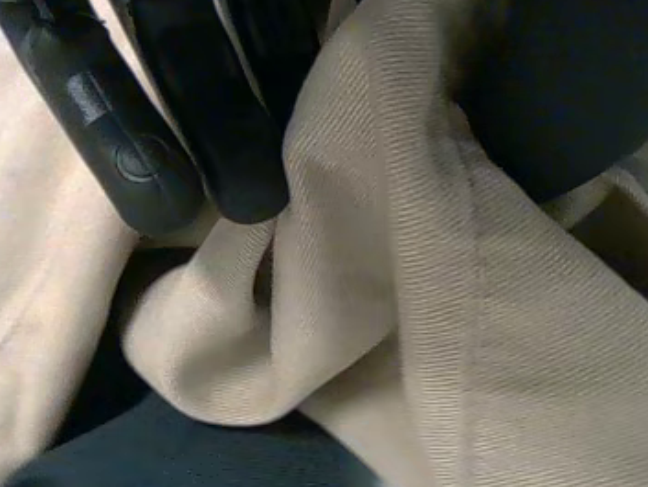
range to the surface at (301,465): 14.4 cm
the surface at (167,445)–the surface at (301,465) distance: 3.0 cm
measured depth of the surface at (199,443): 15.3 cm
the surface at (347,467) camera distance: 15.9 cm
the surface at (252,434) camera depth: 15.1 cm
